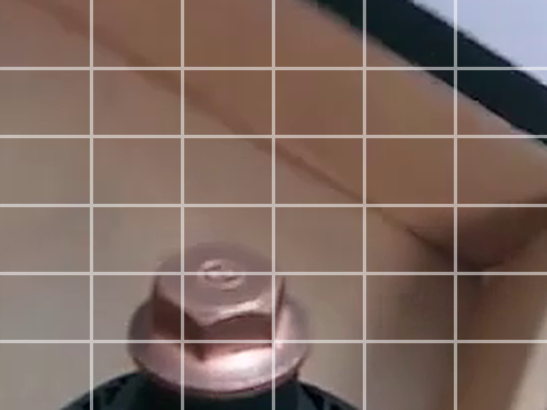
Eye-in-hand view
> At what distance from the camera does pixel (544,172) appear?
0.200 m
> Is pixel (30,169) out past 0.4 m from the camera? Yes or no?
no
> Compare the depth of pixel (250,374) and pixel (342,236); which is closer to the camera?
pixel (250,374)
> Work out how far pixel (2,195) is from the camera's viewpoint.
0.201 m
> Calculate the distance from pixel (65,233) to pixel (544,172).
0.105 m
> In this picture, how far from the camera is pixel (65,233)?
0.200 m
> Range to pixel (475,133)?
0.202 m
